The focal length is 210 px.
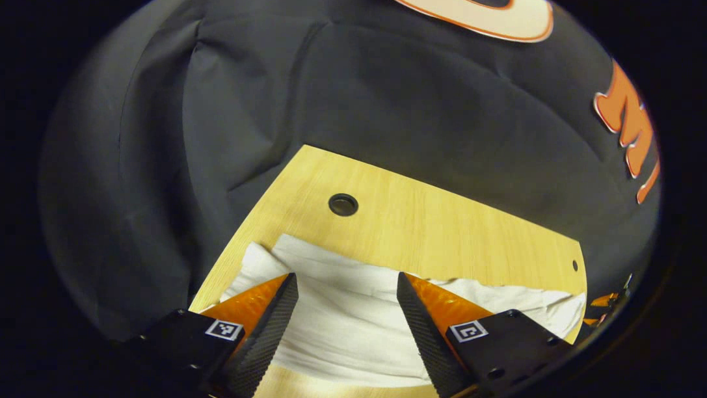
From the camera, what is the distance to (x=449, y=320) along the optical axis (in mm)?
80

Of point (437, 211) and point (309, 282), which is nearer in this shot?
point (309, 282)

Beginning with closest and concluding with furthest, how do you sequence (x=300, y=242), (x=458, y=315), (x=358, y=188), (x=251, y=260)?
(x=458, y=315), (x=251, y=260), (x=300, y=242), (x=358, y=188)

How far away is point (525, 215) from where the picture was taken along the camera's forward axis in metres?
0.444

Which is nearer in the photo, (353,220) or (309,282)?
(309,282)

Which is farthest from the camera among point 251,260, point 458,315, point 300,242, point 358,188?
point 358,188

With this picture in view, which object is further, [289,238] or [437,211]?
[437,211]

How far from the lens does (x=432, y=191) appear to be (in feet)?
1.505

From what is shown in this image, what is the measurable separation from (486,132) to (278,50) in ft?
1.328

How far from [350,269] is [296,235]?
10.3 cm

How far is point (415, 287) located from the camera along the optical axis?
122 mm

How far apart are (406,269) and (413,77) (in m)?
0.358

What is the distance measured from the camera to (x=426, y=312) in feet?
0.299

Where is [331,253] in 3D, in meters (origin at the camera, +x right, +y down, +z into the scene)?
(-0.033, 0.095, 0.306)

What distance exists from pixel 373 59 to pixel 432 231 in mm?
369

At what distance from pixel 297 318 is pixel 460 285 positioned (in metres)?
0.264

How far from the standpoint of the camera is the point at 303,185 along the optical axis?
39.2cm

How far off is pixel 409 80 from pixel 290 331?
460 millimetres

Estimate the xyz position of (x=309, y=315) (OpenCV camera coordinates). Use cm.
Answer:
(-5.6, 17.6, 23.2)

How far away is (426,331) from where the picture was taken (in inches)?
3.11

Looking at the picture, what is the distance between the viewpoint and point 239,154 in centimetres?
34.8

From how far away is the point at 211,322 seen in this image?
0.205ft

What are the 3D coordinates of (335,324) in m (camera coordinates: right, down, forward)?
(-0.022, 0.190, 0.231)
